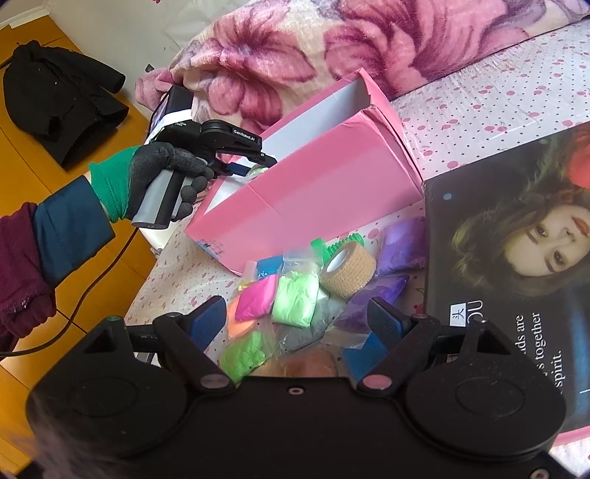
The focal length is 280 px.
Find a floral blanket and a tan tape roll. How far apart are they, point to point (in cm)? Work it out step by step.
Floral blanket: pixel (269, 53), depth ≈ 50.0 cm
Tan tape roll: pixel (351, 268), depth ≈ 20.8 cm
Difference across the image ≈ 43.8 cm
Depth difference = 50.0 - 20.8 = 29.2 cm
Total distance = √(difference across the image² + depth difference²) = √(43.8² + 29.2²) = 52.6 cm
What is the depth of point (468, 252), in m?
0.139
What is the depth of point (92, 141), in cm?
106.6
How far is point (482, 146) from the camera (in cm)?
23.0
